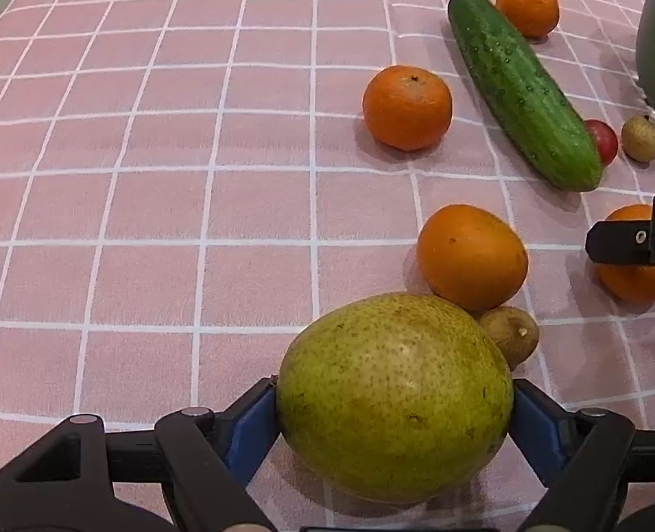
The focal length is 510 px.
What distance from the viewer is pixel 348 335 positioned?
0.13 meters

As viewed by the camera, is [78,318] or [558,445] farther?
[78,318]

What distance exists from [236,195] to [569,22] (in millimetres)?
304

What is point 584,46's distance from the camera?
32.7 cm

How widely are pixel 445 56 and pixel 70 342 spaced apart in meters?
0.26

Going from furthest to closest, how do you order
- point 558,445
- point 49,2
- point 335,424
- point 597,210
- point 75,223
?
point 49,2, point 597,210, point 75,223, point 335,424, point 558,445

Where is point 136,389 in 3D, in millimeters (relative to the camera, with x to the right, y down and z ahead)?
(-73, 46, 182)

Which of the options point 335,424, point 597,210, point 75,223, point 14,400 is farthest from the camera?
point 597,210

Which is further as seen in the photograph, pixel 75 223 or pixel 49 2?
pixel 49 2

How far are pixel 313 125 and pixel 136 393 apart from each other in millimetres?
153

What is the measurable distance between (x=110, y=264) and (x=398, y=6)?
250mm

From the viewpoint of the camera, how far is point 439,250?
18.8 cm

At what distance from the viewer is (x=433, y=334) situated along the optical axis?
12.4cm

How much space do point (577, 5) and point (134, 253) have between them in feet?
1.29

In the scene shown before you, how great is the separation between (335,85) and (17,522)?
0.26m

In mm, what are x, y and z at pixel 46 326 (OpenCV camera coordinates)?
(-118, 25, 190)

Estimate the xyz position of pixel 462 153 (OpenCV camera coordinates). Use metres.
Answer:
(0.068, -0.058, 0.253)

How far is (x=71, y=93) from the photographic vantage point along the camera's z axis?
25.4cm

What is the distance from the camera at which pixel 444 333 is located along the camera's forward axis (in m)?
0.12

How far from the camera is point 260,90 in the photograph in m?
0.26

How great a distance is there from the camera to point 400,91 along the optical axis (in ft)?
0.73

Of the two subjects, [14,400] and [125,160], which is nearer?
[14,400]

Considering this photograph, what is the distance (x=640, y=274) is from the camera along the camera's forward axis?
0.645 feet
